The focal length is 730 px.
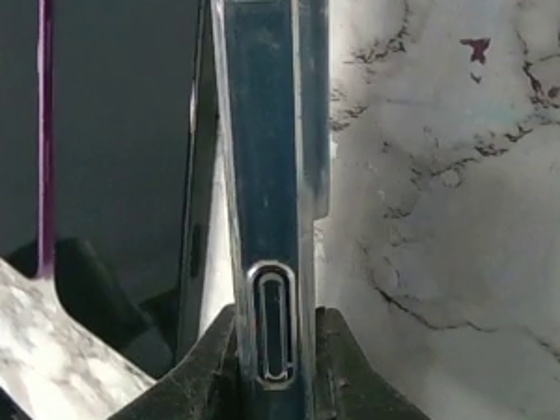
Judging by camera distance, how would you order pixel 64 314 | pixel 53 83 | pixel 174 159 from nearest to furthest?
1. pixel 174 159
2. pixel 53 83
3. pixel 64 314

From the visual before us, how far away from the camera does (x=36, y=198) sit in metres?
0.265

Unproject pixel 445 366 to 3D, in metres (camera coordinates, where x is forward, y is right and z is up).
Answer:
(0.170, 0.039, -0.037)

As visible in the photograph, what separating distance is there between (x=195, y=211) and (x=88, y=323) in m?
0.076

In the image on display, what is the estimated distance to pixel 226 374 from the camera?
10.5 cm

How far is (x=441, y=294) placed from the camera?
168 millimetres

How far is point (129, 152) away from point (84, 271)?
0.179 feet

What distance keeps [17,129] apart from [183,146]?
0.294 ft

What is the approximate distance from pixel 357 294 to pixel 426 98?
0.174 feet

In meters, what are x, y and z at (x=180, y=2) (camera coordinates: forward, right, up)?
(0.194, -0.026, 0.054)

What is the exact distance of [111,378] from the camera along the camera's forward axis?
0.885 feet

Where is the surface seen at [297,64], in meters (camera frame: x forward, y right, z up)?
(0.086, 0.002, 0.017)

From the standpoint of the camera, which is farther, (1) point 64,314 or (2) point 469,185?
(1) point 64,314

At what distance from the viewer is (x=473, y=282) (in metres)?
0.161

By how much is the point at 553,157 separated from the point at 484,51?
1.03 inches

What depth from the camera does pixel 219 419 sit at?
9.1cm

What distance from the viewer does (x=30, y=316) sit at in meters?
0.302

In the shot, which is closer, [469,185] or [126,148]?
[469,185]

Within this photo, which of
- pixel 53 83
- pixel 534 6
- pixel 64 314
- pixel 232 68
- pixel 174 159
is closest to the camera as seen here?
pixel 232 68

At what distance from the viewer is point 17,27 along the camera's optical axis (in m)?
0.249

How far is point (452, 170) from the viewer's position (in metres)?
0.160

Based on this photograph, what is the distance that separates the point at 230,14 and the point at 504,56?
0.270 feet
